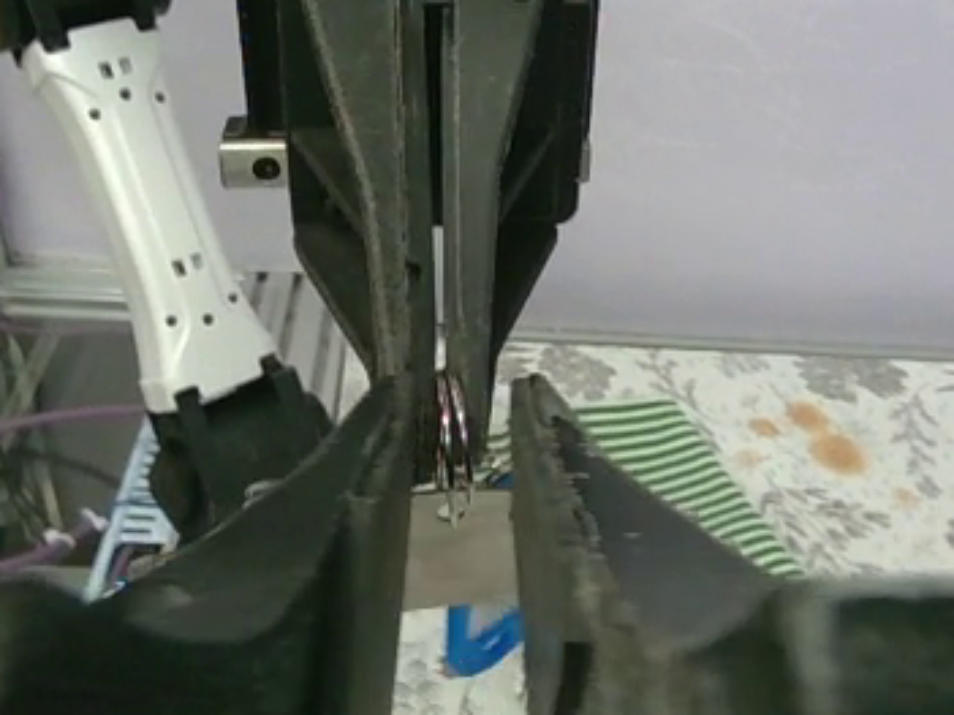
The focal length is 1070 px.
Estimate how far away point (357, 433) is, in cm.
11.8
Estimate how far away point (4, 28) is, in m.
0.505
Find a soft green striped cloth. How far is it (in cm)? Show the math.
Position in the image: (650, 439)
Opposite edges: (609, 403), (781, 541)
Size in the image = √((781 − 609)² + (541 − 403)²) = 221 px
Actual size ≈ 14.9 cm
Depth = focal length × actual size ÷ size in the image = 1070 × 14.9 ÷ 221 = 72.1 cm
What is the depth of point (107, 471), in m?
0.701
